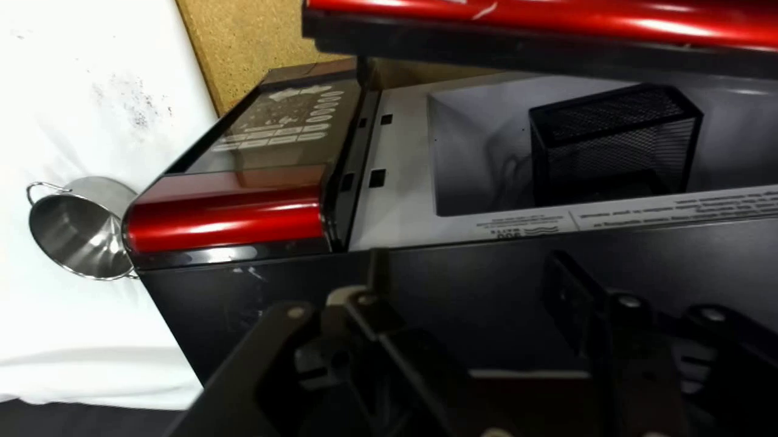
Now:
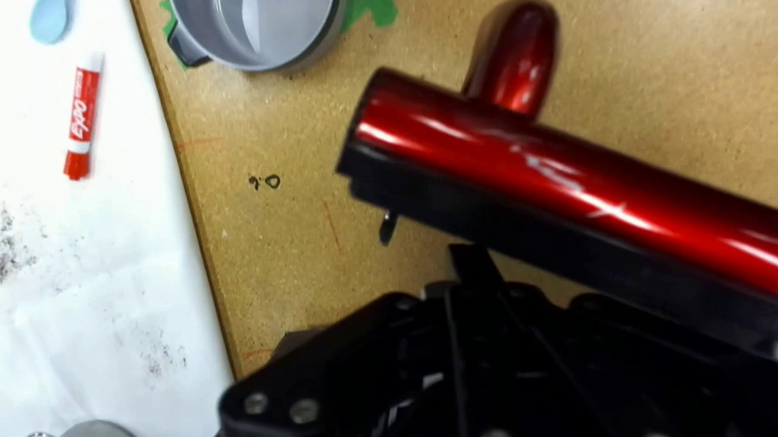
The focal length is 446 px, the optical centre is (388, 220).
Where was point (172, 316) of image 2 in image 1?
[150, 62]
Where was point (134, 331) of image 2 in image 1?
[112, 81]
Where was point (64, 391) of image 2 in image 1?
[53, 149]
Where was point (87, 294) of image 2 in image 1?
[53, 39]
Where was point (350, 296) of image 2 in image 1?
hidden
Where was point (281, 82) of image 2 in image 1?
out of view
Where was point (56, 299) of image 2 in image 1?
[20, 47]
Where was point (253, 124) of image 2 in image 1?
out of view
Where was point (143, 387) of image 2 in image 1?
[132, 141]
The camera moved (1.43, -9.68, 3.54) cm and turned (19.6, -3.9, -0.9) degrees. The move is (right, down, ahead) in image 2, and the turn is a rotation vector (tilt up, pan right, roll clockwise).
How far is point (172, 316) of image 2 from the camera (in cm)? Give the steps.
Match in image 1: (150, 62)
Lens distortion: small
Without the rotation = (150, 62) rotated by (-19.6, 3.9, 0.9) degrees = (201, 220)
Disparity in y = 220 - 316 = -96 px
Pixels from centre = 220 - 220 = 0 px
Depth = (focal length * move down - pixels from centre * move ahead) / disparity = (446 * (-9.68) - 0 * 3.54) / (-96) = (-4317.28 - 0) / (-96) = -4317.28 / (-96) = 45.0 cm
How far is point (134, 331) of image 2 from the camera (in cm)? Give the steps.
Match in image 1: (112, 81)
Lens distortion: small
Without the rotation = (112, 81) rotated by (-19.6, 3.9, 0.9) degrees = (164, 236)
Disparity in y = 236 - 331 = -95 px
Pixels from centre = 236 - 220 = 16 px
Depth = (focal length * move down - pixels from centre * move ahead) / disparity = (446 * (-9.68) - 16 * 3.54) / (-95) = (-4317.28 - 56.64) / (-95) = -4373.92 / (-95) = 46.0 cm
